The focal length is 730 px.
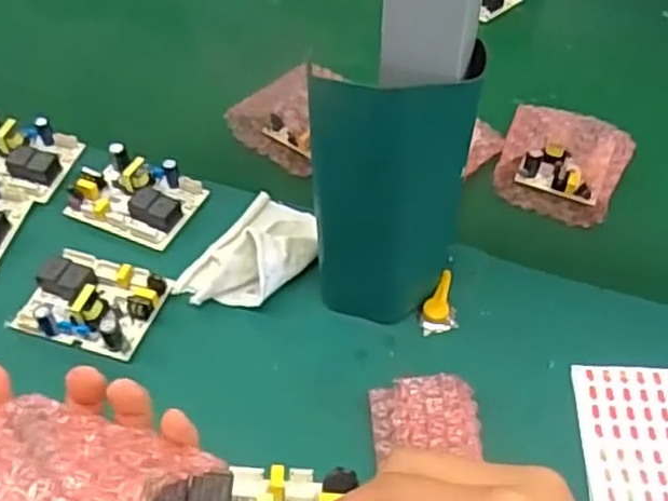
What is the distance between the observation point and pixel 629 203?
55.1 cm

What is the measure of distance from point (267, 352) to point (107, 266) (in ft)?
0.40

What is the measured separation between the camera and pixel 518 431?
0.42m

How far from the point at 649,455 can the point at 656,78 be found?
35.5 centimetres

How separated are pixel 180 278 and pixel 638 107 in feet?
1.31

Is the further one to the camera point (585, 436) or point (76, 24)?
point (76, 24)

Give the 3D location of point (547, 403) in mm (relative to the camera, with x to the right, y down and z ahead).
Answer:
(125, 90, 425)

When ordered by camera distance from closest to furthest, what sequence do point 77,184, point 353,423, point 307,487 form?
point 307,487 → point 353,423 → point 77,184

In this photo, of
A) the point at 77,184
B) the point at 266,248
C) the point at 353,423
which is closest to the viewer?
the point at 353,423

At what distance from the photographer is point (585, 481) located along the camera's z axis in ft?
1.28

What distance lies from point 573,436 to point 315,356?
0.16m

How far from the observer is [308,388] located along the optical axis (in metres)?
0.44

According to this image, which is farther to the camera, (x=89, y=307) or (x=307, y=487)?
(x=89, y=307)

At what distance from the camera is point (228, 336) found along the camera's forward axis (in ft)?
1.51

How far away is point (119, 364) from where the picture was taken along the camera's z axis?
0.44 metres

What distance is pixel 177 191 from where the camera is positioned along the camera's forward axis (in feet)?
1.73

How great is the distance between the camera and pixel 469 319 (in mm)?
463

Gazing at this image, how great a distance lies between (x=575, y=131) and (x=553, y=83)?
0.337ft

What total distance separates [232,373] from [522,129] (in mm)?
293

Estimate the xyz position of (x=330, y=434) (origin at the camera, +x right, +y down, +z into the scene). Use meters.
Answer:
(-0.002, 0.105, 0.418)

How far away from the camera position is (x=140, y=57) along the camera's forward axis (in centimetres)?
68.3

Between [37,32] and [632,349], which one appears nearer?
[632,349]

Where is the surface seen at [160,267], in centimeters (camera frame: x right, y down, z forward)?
(-11.4, 1.1, 49.0)
